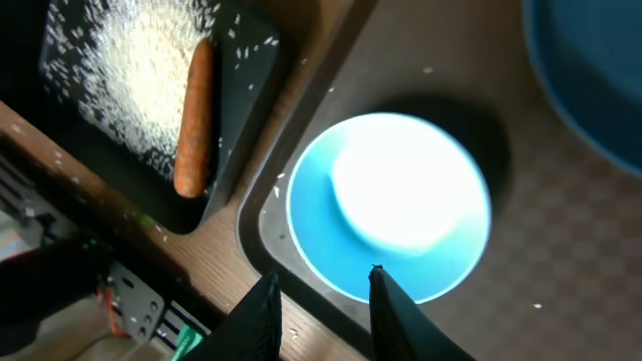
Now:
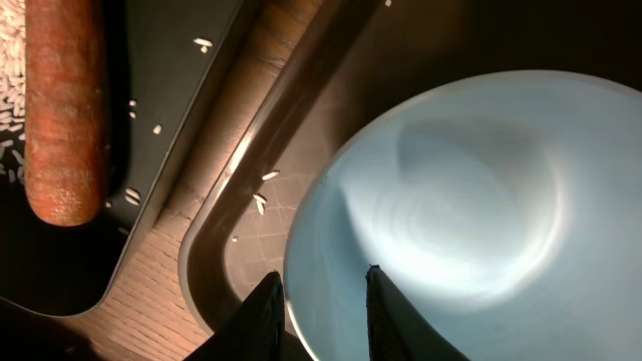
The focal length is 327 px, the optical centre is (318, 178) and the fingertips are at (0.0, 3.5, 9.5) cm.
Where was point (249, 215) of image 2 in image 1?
[271, 197]
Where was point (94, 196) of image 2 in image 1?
[200, 183]
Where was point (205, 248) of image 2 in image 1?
[248, 214]
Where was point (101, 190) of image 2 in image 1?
[203, 181]
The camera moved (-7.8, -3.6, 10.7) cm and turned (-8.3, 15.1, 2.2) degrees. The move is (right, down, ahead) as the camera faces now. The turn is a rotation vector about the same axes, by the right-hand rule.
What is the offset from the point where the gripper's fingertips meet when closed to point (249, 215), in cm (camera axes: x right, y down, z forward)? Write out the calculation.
In image 1: (271, 197)
Lens distortion: small
With the camera's turn undone = (271, 197) rotated by (8.3, -15.1, -2.2) degrees = (177, 153)
Shift in x = 177 - 249 = -72 px
Pixels from centre = 177 - 318 = -141 px
Depth = (focal length · move right - pixels from centre · move ahead) / shift = (327 · (-7.8) - (-141) · 10.7) / (-72) = (-2550.6 - (-1508.7)) / (-72) = -1041.9 / (-72) = 14.5 cm
Right of the camera = (x - centre x) · depth / focal length = (249 - 318) · 14.5 / 327 = -3.1 cm
Down from the camera = (y - centre y) · depth / focal length = (215 - 178) · 14.5 / 327 = 1.6 cm
Offset = (right, down, depth) - fingertips = (-3.1, 1.6, 14.5) - (0.0, 3.5, 9.5) = (-3.1, -1.9, 5.0) cm
Is that point where the fingertips would close? no
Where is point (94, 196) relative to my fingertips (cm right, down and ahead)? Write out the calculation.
In image 1: (200, 183)
Lens distortion: small
With the camera's turn undone = (200, 183) rotated by (8.3, -15.1, -2.2) degrees = (87, 139)
Shift in y = 139 - 196 = -57 px
Pixels from centre = 139 - 178 = -39 px
Depth = (focal length · move down - pixels from centre · move ahead) / shift = (327 · (-3.6) - (-39) · 10.7) / (-57) = (-1177.2 - (-417.3)) / (-57) = -759.9 / (-57) = 13.3 cm
Right of the camera = (x - centre x) · depth / focal length = (94 - 318) · 13.3 / 327 = -9.1 cm
Down from the camera = (y - centre y) · depth / focal length = (196 - 178) · 13.3 / 327 = 0.7 cm
Offset = (right, down, depth) - fingertips = (-9.1, 0.7, 13.3) - (0.0, 3.5, 9.5) = (-9.1, -2.8, 3.8) cm
Is that point where the fingertips would close? no
